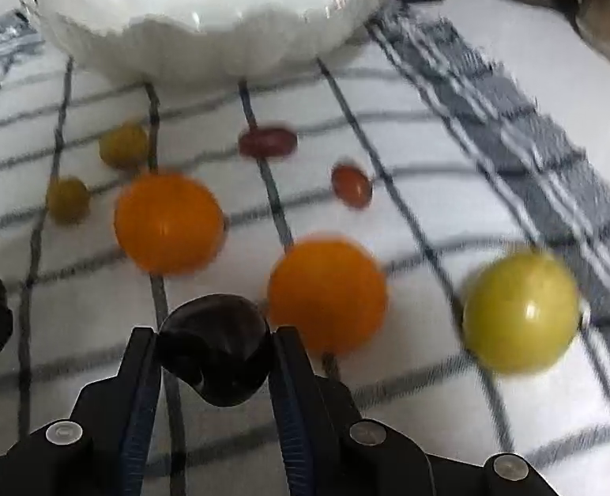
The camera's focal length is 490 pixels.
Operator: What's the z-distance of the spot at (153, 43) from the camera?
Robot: Roughly 241mm.
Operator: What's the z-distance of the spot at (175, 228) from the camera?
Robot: Roughly 191mm.
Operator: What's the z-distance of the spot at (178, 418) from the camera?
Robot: Roughly 168mm.
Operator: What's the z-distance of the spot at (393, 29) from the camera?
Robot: Roughly 375mm.
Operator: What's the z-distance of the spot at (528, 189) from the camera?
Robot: Roughly 256mm.
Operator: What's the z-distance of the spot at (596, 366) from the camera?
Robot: Roughly 185mm.
